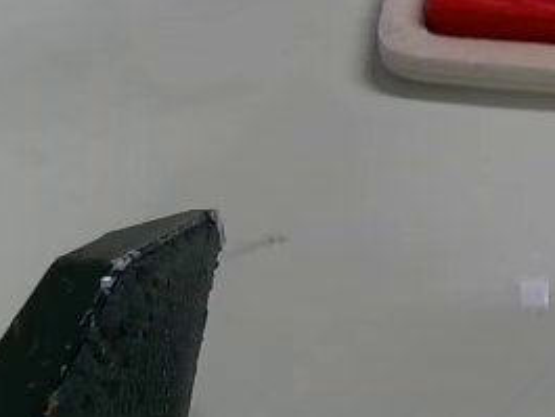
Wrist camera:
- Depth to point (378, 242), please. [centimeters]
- 13.4 cm
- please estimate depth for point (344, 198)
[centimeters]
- 13.9 cm
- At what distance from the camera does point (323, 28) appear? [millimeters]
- 161 mm
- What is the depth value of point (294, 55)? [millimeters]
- 159 mm
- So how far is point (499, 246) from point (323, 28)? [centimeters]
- 5.8 cm
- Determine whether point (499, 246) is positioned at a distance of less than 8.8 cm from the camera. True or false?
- False
